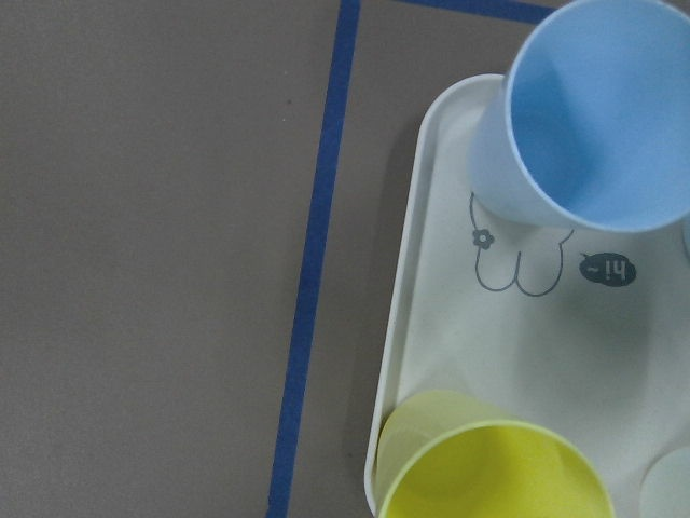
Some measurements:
From the viewpoint of this photo, the surface at (445, 371) is 24 cm away.
The distance between the lens and the surface at (306, 416) is 24 cm.
In the real scene, the surface at (306, 416) and the surface at (252, 393) are separated by 3 cm, point to point.
The scene depth at the surface at (252, 393) is 24 cm.
The surface at (212, 160) sits 24 cm from the camera.
Ranking the surface at (382, 198) and the surface at (625, 113) by depth, the farther comes out as the surface at (382, 198).
